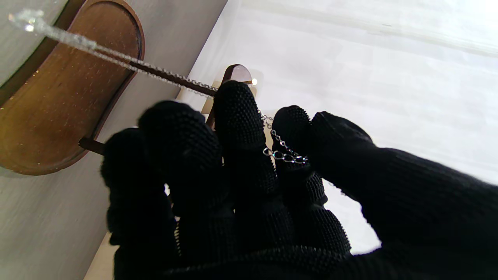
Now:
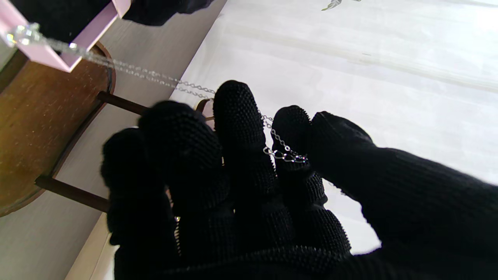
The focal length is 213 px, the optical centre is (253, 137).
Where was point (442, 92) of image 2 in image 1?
[465, 62]
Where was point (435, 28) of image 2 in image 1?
out of view
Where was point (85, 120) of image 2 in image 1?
[119, 88]
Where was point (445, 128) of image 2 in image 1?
[467, 99]
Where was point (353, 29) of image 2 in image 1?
[373, 0]
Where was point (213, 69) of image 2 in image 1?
[231, 44]
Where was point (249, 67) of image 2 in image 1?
[267, 41]
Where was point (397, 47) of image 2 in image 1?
[419, 17]
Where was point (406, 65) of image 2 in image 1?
[428, 36]
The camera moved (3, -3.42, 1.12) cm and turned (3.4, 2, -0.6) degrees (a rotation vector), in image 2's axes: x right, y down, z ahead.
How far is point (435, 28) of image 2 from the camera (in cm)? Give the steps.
In image 1: out of view, so can't triangulate
Depth: about 60.5 cm
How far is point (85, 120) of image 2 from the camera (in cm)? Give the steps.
In image 1: (119, 88)
Lens distortion: small
Without the rotation = (119, 88) rotated by (-3.4, -2, 0.6) degrees = (111, 99)
Disparity in x = 111 - 85 = 26 px
Pixels from centre = 111 - 253 = -142 px
Depth = (focal length * move right - pixels from centre * move ahead) / disparity = (213 * 3 - (-142) * 1.12) / 26 = (639 - (-159.04)) / 26 = 798.04 / 26 = 30.7 cm
